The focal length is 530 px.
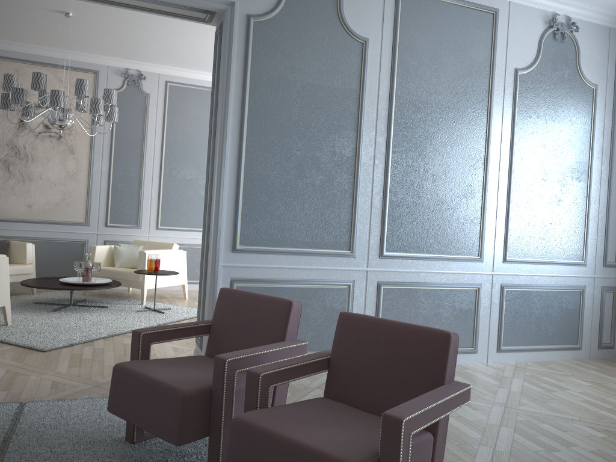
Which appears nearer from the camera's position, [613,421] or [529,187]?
[613,421]

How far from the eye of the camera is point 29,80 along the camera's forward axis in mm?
6056

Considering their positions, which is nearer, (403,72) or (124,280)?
(403,72)

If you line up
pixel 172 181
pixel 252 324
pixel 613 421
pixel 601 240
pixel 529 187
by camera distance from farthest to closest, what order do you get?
pixel 172 181 > pixel 601 240 > pixel 529 187 > pixel 613 421 > pixel 252 324

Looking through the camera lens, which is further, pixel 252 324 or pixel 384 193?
pixel 384 193

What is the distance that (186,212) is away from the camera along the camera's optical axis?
22.0 ft

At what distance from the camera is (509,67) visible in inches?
155

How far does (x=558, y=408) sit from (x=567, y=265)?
152 cm

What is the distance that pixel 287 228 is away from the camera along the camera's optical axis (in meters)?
3.34

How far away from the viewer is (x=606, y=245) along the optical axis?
4.29 meters

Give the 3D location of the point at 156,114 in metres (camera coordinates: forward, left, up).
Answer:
(6.55, 1.87, 1.32)

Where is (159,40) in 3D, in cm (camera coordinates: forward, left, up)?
(555, 155, 189)

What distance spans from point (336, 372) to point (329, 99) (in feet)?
6.59

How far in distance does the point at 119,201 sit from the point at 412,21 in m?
4.24

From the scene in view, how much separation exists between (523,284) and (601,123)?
1471mm

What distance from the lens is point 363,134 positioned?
3507 millimetres

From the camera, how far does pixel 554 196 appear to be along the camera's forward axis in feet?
13.5

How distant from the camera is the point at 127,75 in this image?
6408mm

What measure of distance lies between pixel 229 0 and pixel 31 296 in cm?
391

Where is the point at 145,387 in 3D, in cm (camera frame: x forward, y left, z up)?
(191, 58, -59)

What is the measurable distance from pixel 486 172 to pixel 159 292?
418 centimetres

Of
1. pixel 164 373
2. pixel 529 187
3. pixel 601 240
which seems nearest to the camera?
pixel 164 373

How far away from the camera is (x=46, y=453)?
202 cm
